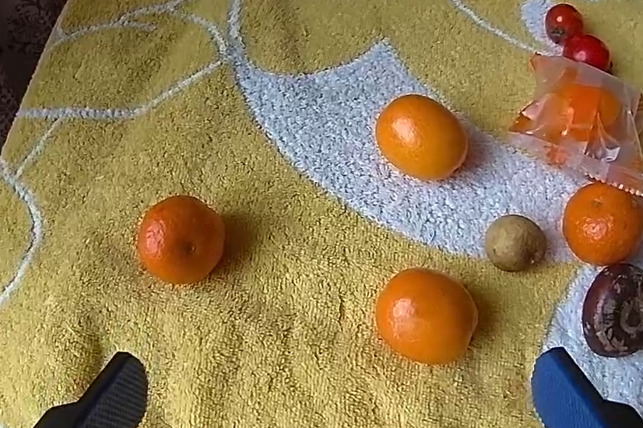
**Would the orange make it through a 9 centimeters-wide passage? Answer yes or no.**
Yes.

